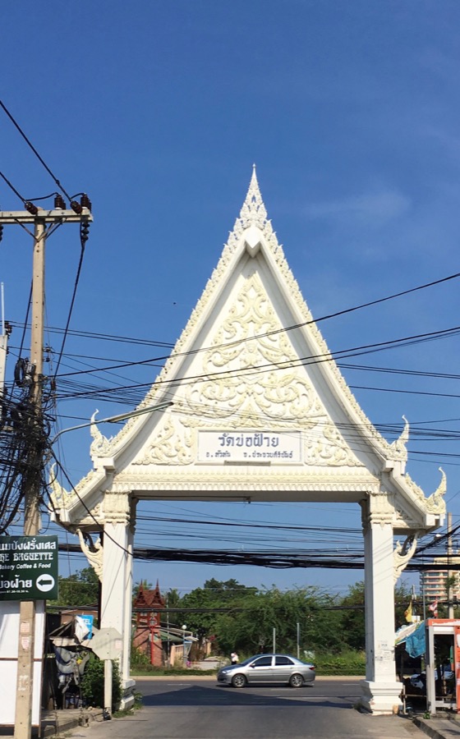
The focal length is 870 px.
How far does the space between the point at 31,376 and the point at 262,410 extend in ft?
22.2

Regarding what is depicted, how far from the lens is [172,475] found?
1933cm

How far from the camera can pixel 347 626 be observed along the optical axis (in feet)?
191

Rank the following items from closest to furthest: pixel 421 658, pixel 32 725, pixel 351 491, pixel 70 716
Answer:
pixel 32 725, pixel 70 716, pixel 351 491, pixel 421 658

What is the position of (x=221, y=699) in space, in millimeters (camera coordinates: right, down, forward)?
(-257, 9815, 25828)

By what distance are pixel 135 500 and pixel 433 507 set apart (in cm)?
683

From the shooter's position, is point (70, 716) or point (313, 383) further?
point (313, 383)

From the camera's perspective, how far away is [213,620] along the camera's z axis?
62031 mm

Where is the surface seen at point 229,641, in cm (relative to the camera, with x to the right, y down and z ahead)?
(-3, 1681, 5359)

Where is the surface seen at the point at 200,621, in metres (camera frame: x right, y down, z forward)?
(-2.17, 18.18, 62.69)

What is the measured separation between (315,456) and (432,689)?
539cm

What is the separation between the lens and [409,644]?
22109mm

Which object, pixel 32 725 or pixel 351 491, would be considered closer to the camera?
pixel 32 725

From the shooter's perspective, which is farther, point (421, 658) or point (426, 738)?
point (421, 658)

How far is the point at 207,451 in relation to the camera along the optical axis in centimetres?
1941

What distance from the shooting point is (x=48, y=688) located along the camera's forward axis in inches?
729

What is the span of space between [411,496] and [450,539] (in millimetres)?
13303

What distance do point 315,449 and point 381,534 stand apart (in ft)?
7.88

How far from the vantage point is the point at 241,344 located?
65.1 ft

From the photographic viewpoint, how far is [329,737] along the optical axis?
14195 mm

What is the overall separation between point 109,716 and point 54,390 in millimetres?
6684

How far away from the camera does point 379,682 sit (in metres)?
18.5

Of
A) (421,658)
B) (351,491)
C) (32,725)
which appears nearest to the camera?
(32,725)
